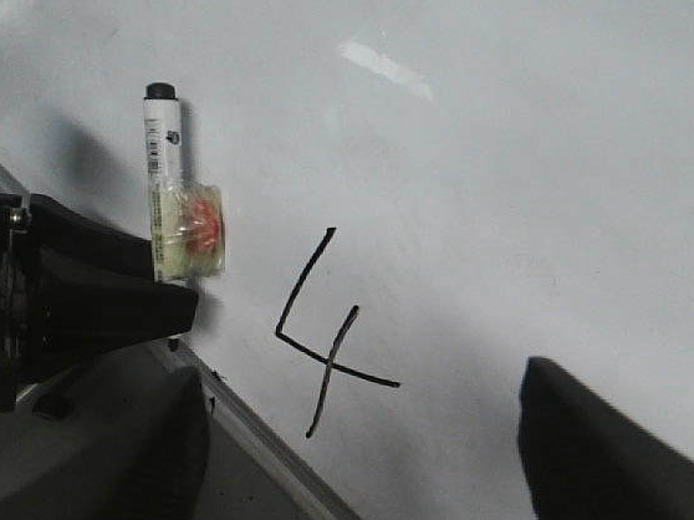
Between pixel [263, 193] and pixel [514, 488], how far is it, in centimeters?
about 16.9 cm
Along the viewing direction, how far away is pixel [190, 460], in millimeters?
about 101 mm
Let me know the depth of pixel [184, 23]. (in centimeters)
about 30.4 cm
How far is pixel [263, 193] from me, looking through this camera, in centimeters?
about 29.2 cm
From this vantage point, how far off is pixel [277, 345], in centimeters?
about 30.1 cm
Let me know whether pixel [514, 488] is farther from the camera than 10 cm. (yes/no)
yes
